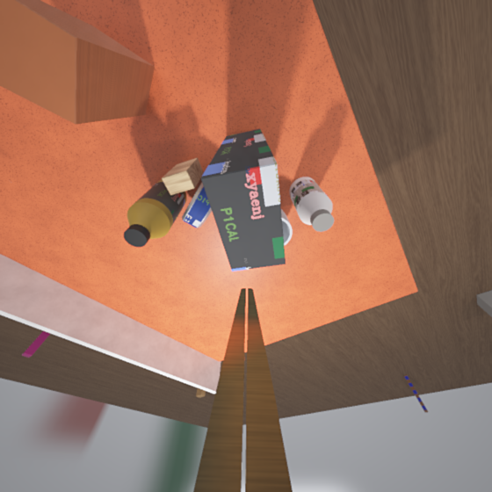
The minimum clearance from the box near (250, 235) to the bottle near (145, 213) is 4.0 in.
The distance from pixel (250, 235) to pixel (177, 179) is 6.8 in.
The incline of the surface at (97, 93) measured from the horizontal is 90°.
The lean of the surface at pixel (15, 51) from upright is 90°.
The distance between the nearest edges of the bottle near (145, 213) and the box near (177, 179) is 0.5 in.
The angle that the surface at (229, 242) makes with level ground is 0°.
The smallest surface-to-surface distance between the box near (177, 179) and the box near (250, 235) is 2.1 in.
